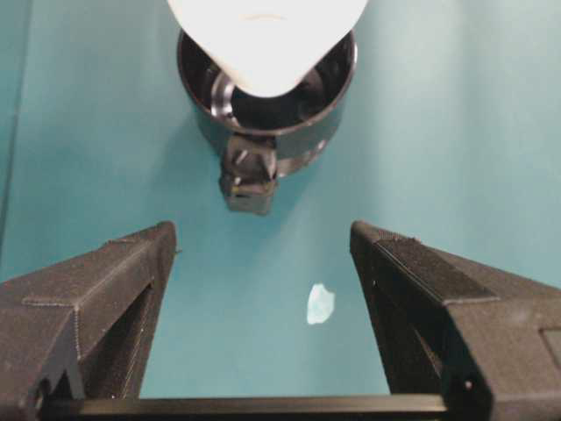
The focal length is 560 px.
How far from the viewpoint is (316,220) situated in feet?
0.872

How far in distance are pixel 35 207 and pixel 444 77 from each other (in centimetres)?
21.3

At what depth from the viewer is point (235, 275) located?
0.260 meters

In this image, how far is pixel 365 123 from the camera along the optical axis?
0.278 m

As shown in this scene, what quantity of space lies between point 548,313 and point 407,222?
0.172m

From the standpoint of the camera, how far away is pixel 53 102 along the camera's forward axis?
0.927 ft

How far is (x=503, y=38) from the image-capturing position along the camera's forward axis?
28.9 centimetres

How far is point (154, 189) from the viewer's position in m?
0.271

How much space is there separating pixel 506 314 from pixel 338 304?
16.4 cm

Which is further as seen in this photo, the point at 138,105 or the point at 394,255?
the point at 138,105

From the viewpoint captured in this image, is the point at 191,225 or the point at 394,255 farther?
the point at 191,225

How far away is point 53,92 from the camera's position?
0.284 metres

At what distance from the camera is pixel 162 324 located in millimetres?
255

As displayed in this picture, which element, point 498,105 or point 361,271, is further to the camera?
point 498,105

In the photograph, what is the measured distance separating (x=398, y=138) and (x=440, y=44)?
0.058 metres

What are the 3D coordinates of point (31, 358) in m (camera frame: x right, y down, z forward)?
(-0.038, 0.024, 0.087)

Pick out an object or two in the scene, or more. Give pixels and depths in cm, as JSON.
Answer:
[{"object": "cup holder", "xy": [302, 132], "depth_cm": 21.0}]

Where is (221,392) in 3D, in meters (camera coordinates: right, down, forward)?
(-0.022, 0.082, 0.247)
